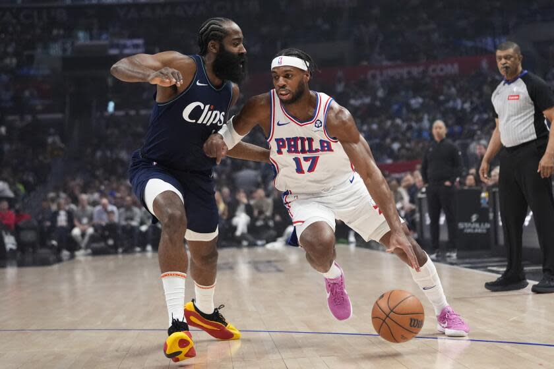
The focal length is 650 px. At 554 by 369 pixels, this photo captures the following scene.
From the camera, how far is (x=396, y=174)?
17922 millimetres

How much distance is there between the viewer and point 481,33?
981 inches

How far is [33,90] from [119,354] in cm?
2291

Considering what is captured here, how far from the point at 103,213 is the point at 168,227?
12.0 m

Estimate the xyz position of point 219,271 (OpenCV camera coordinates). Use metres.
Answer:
(-0.82, 1.24, 9.24)

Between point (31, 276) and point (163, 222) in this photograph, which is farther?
point (31, 276)

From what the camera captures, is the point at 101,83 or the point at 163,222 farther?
the point at 101,83

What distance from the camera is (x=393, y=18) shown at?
86.1 feet

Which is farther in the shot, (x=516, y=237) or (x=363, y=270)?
(x=363, y=270)

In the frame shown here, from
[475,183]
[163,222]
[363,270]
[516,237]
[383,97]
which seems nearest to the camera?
[163,222]

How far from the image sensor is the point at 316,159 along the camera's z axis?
4137 mm

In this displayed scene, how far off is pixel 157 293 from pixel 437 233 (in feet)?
15.5

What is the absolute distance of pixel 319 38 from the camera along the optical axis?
2594 centimetres

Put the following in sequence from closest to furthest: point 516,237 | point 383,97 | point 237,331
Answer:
point 237,331 < point 516,237 < point 383,97

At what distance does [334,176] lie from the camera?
4273mm

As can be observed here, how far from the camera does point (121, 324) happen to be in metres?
4.97

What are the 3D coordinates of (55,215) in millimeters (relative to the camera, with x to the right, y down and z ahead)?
(-4987, 706, 14609)

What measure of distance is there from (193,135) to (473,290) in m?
3.30

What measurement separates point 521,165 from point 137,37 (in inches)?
880

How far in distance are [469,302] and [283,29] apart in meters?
22.4

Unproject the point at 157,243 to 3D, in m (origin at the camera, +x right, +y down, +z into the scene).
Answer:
(-2.80, 1.38, 15.14)

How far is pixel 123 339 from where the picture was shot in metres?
4.29

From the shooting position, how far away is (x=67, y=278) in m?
9.24
